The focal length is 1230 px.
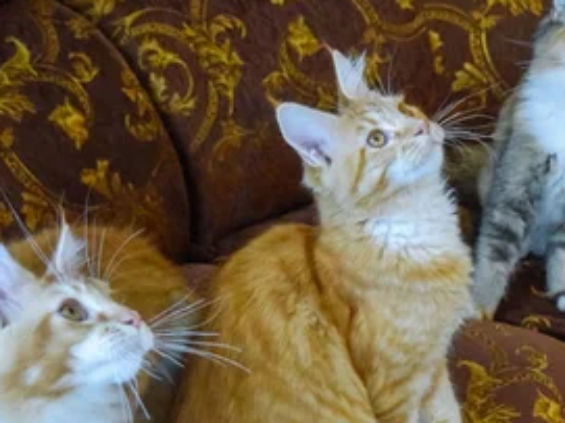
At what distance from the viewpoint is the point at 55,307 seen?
1.12 metres

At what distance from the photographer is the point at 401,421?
4.64ft

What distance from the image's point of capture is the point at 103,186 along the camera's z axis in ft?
5.63

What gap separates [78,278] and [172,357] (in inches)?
9.9

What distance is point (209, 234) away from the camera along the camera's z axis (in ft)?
6.32

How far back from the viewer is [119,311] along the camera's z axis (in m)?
1.15

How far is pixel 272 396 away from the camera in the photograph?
1.35m

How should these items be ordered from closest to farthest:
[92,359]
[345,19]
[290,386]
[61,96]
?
1. [92,359]
2. [290,386]
3. [61,96]
4. [345,19]

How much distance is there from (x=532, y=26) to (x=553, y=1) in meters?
0.18

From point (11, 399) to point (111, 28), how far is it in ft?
2.85

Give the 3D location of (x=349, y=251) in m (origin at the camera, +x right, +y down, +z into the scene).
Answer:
(0.08, 0.05, 1.44)

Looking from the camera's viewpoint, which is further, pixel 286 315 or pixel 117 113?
pixel 117 113

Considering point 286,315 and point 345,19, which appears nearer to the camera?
point 286,315

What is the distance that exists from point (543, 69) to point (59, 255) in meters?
1.09

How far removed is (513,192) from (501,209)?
0.04m

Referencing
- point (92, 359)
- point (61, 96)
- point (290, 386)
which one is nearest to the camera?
point (92, 359)

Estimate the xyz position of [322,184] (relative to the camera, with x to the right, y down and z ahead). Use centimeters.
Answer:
(5, -3, 145)

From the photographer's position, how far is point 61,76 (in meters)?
1.74

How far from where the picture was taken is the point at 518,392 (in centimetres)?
162

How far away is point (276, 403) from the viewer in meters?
1.35

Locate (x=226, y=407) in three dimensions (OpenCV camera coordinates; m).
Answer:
(-0.06, 0.21, 1.34)

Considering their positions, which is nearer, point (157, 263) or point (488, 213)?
point (157, 263)

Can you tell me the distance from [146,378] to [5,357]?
1.02 feet
